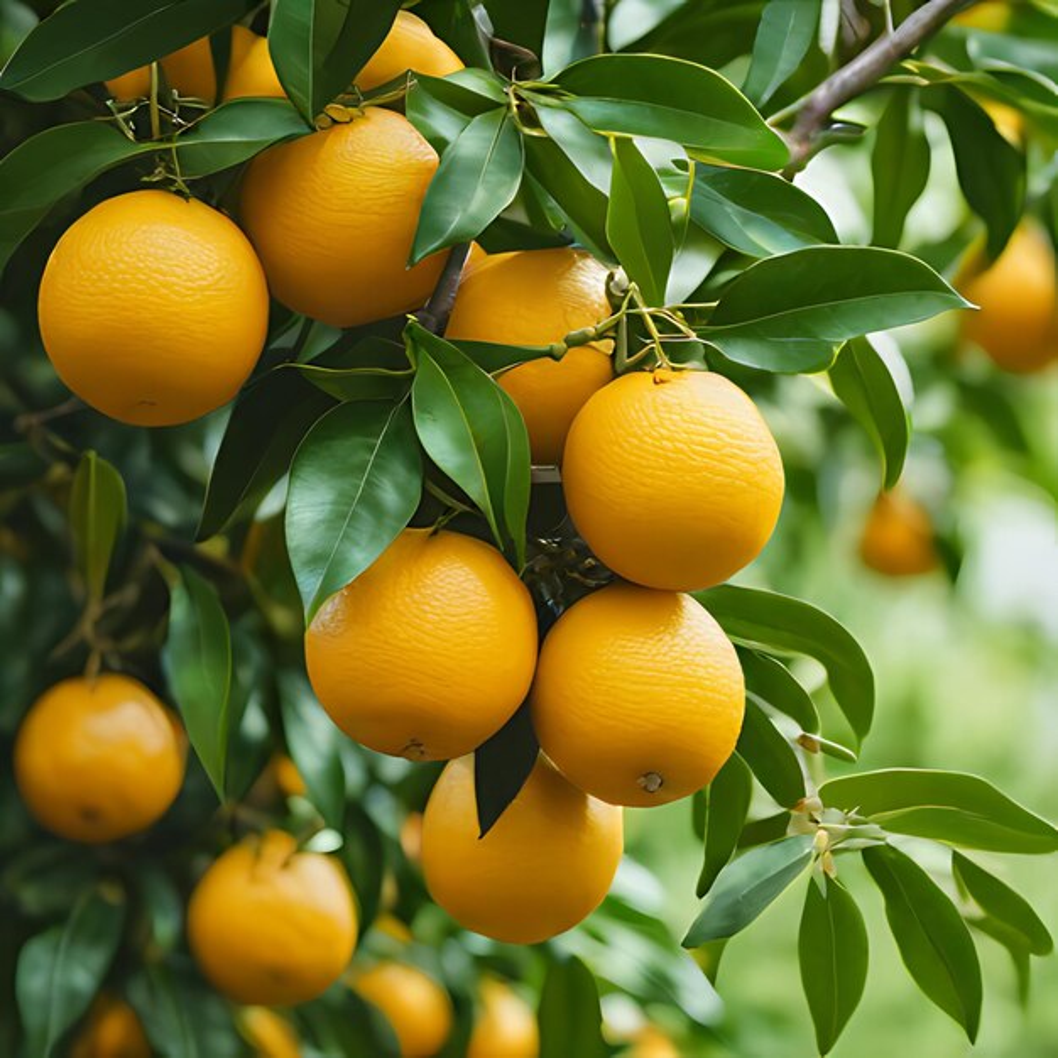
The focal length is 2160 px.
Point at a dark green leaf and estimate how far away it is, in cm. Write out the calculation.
Pixel: (201, 671)
Edges: (188, 567), (222, 800)
Apparent size = √((222 - 188)² + (800 - 567)²) = 235 px
Real size ≈ 8.9 cm
Depth = focal length · real size / apparent size = 2160 · 8.9 / 235 = 81.8 cm
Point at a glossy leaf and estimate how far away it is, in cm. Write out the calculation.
Pixel: (671, 107)
Edges: (560, 73), (785, 146)
Apparent size = √((785 - 560)² + (146 - 73)²) = 237 px
Real size ≈ 7.7 cm
Depth = focal length · real size / apparent size = 2160 · 7.7 / 237 = 70.2 cm
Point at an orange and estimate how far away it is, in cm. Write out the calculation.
Pixel: (152, 308)
Edges: (124, 195), (183, 421)
Apparent size = √((183 - 124)² + (421 - 195)²) = 234 px
Real size ≈ 7.4 cm
Depth = focal length · real size / apparent size = 2160 · 7.4 / 234 = 68.3 cm
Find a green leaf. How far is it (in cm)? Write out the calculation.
Pixel: (822, 305)
Edges: (700, 332), (940, 278)
Apparent size = √((940 - 700)² + (332 - 278)²) = 246 px
Real size ≈ 8.0 cm
Depth = focal length · real size / apparent size = 2160 · 8.0 / 246 = 70.2 cm
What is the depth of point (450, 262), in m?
0.715
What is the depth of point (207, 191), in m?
0.729
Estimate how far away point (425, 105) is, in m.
0.693
